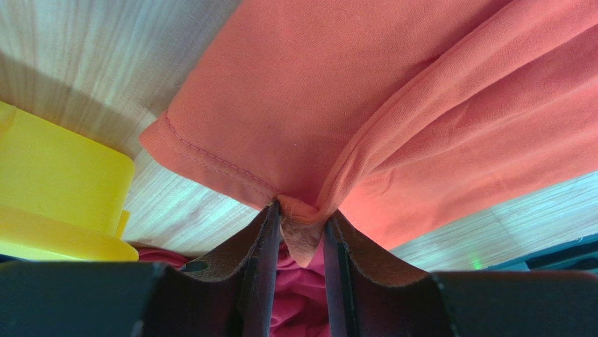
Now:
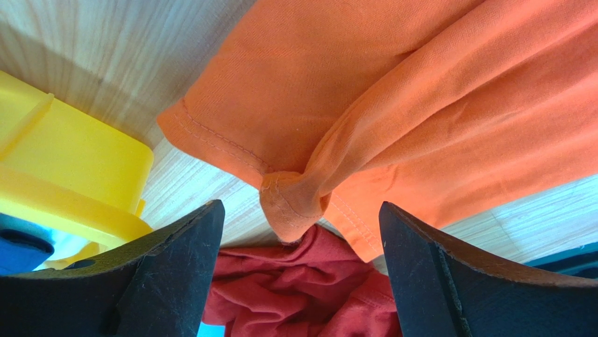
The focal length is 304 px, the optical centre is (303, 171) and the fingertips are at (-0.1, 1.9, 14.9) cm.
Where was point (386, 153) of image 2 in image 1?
[386, 162]
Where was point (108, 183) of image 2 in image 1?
[84, 201]
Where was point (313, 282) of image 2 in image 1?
[310, 284]
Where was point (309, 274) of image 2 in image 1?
[305, 277]
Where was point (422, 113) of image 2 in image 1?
[423, 122]
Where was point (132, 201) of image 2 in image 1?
[113, 216]
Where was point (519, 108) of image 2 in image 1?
[523, 110]
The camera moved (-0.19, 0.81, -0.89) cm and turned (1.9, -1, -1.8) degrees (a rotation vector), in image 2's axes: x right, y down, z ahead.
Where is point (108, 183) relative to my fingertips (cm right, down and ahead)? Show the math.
Match in image 1: (84, 201)
Lens distortion: small
Corrected for the turn = (84, 201) rotated by (-1.9, 1, 1.8) degrees = (90, 204)
Shift in y = 204 − 183 = 21 px
Pixels from centre = 204 − 171 = 33 px
Depth = (focal length × move down − pixels from centre × move ahead) / shift = (304 × 0.81 − 33 × (-0.89)) / 21 = (246.24 − (-29.37)) / 21 = 275.61 / 21 = 13.1 cm
Right of the camera = (x − centre x) × depth / focal length = (108 − 303) × 13.1 / 304 = -8.4 cm
Down from the camera = (y − centre y) × depth / focal length = (183 − 171) × 13.1 / 304 = 0.5 cm
Offset = (right, down, depth) − fingertips = (-8.4, 0.5, 13.1) − (-0.1, 1.9, 14.9) = (-8.3, -1.4, -1.8) cm
Would the fingertips close on that exact spot? no
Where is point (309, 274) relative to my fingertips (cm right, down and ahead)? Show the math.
Match in image 1: (305, 277)
Lens distortion: small
Corrected for the turn = (305, 277) rotated by (-1.9, 1, 1.8) degrees = (307, 289)
Shift in y = 289 − 274 = 15 px
Pixels from centre = 289 − 171 = 118 px
Depth = (focal length × move down − pixels from centre × move ahead) / shift = (304 × 0.81 − 118 × (-0.89)) / 15 = (246.24 − (-105.02)) / 15 = 351.26 / 15 = 23.4 cm
Right of the camera = (x − centre x) × depth / focal length = (309 − 303) × 23.4 / 304 = 0.5 cm
Down from the camera = (y − centre y) × depth / focal length = (274 − 171) × 23.4 / 304 = 7.9 cm
Offset = (right, down, depth) − fingertips = (0.5, 7.9, 23.4) − (-0.1, 1.9, 14.9) = (0.6, 6.0, 8.5) cm
Would the fingertips close on that exact spot? no
